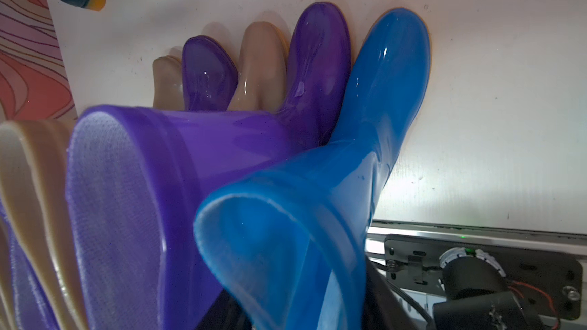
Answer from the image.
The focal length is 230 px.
Figure out the distance from the fingertips to the glossy purple rubber boot at (149, 160). In cm, please. Digits only.
Answer:
7.3
would 20 cm of forward travel leave the gripper short of the purple rain boot at (208, 65)
Answer:
yes
TCP to the paper-stuffed beige rubber boot at (37, 176), side/vertical/depth components? In cm, please. Digits only. Count right and down and forward as positive.
Answer:
(-13.3, -2.3, 2.8)
teleop check: sideways distance from claw to the purple rain boot at (208, 65)? In cm, please. Digits only. Count right as positive.
Answer:
-15.2
